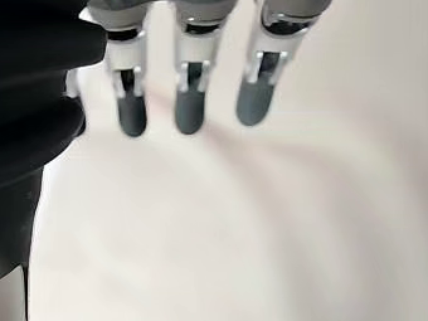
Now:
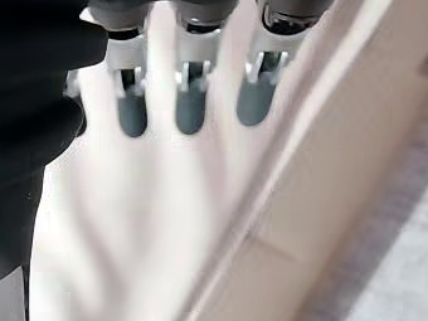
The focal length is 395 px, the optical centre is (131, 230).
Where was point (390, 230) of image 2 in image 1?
out of view
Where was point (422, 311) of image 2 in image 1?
out of view
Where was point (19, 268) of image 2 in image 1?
on the gripper
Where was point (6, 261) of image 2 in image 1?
on the gripper
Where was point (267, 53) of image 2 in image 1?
on the gripper
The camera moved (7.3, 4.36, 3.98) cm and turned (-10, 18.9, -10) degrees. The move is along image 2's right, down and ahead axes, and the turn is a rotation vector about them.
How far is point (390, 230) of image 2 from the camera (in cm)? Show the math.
Same point in image 1: out of view, so can't triangulate
Depth by eye ~ 57.7 cm
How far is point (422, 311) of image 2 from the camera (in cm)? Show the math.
Same point in image 1: out of view, so can't triangulate
Depth by eye ~ 54.0 cm
